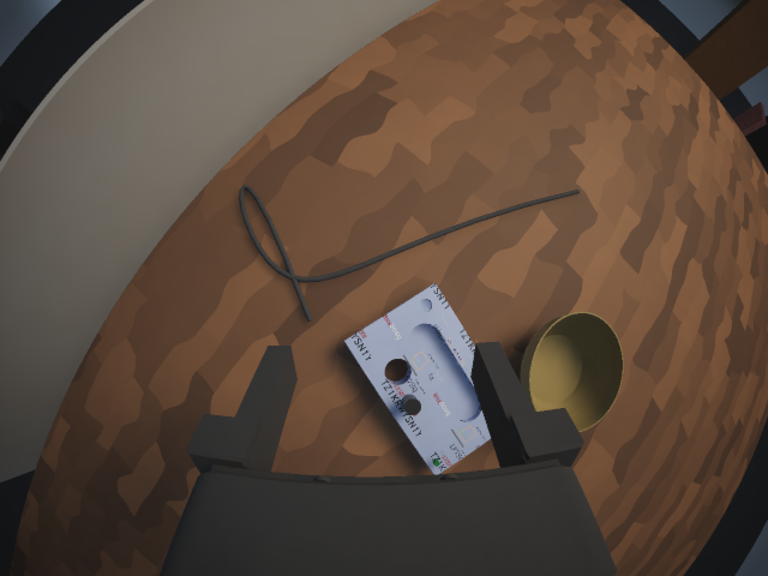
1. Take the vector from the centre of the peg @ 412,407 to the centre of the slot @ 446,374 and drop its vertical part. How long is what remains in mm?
40
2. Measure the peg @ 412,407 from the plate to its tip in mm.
20
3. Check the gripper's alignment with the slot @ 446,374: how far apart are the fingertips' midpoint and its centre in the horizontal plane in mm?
67
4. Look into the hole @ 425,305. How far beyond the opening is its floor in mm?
4
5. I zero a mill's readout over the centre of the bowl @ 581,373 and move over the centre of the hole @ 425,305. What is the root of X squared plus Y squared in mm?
153
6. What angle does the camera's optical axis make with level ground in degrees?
82
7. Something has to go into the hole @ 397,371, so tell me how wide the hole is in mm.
23
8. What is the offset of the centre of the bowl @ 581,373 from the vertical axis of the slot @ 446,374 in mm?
121
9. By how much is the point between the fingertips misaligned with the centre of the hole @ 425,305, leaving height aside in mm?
57
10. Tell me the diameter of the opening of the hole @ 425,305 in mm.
12
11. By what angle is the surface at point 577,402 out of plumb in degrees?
37
